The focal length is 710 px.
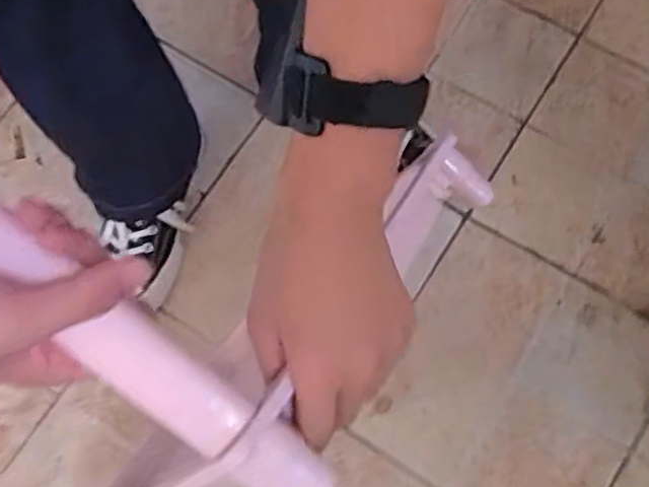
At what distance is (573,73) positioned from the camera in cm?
92.1

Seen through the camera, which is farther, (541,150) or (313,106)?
(541,150)

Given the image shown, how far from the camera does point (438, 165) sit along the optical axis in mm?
487

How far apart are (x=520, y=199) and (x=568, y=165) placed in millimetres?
75

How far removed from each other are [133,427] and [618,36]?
789 mm

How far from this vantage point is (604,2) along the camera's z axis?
3.072 feet

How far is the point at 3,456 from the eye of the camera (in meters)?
0.850

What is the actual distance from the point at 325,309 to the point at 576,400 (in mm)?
533

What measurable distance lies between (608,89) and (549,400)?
41.4 cm

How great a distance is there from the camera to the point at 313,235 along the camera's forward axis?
356 millimetres

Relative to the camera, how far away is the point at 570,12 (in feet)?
3.097

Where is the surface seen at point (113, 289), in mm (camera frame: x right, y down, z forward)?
(-90, 20, 315)

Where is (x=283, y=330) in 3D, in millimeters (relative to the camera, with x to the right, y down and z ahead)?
(-19, 43, 354)

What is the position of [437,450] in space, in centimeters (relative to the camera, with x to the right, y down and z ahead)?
(13.1, 23.7, 79.9)

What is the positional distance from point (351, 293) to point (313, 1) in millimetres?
138

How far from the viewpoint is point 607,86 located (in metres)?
0.907

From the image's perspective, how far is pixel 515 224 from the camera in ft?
2.855

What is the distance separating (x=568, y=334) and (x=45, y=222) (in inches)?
25.41

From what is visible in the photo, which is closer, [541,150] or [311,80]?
[311,80]

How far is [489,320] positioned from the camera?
829 mm
